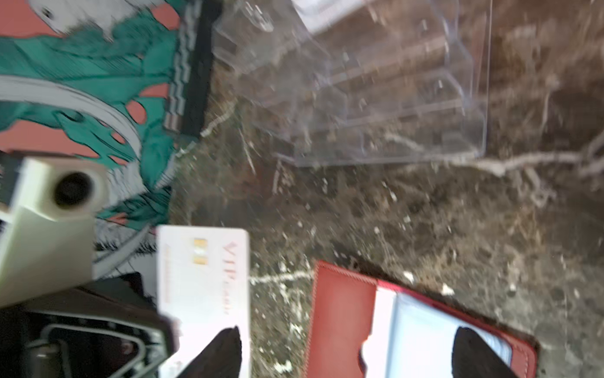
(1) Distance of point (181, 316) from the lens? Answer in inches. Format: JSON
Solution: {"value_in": 6.0}
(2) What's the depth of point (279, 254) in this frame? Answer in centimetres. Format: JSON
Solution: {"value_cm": 33.1}
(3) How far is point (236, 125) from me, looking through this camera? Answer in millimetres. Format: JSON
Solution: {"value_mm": 451}
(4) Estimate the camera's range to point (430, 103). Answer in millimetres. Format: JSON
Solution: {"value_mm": 194}
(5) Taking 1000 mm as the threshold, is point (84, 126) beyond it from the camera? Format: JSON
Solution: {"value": false}
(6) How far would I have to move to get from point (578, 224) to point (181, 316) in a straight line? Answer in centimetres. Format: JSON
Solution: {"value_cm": 19.9}
